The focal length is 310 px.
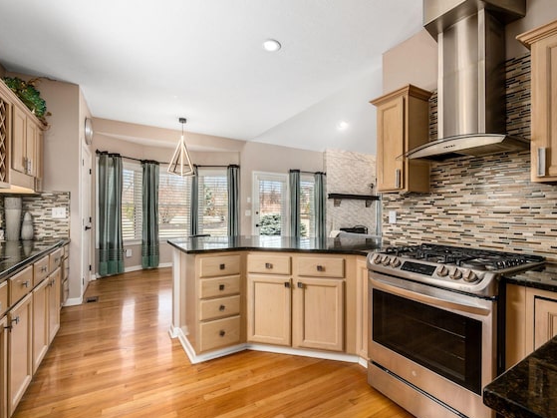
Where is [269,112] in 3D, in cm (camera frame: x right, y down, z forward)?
(-12, -147, 471)

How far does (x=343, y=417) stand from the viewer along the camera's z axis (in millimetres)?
1740

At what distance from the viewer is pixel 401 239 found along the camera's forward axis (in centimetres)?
265

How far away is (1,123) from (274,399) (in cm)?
299

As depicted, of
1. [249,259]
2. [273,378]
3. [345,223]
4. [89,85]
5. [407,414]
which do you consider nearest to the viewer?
[407,414]

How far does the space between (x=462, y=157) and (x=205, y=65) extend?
259cm

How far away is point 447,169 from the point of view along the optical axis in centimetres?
230

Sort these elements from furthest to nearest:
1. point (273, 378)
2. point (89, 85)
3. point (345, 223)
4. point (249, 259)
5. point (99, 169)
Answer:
point (345, 223) > point (99, 169) > point (89, 85) > point (249, 259) > point (273, 378)

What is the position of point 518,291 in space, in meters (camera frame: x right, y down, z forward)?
(1.11, 0.38, 1.35)

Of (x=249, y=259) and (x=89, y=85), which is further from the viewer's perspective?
(x=89, y=85)

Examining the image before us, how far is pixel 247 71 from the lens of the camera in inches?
133

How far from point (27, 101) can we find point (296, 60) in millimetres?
2707

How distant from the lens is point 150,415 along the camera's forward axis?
71.2 inches

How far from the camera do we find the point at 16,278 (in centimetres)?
178

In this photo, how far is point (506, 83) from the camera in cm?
195

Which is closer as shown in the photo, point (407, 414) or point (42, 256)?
point (407, 414)

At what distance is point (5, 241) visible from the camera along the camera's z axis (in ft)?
10.3

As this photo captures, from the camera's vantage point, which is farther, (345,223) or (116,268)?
(345,223)

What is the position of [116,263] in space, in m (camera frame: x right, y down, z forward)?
(-2.84, 0.97, 5.53)

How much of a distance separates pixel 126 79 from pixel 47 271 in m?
2.27

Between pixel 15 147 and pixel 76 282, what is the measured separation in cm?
180

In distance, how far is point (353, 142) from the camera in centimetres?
673

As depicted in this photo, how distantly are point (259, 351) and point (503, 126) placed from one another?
8.10 feet
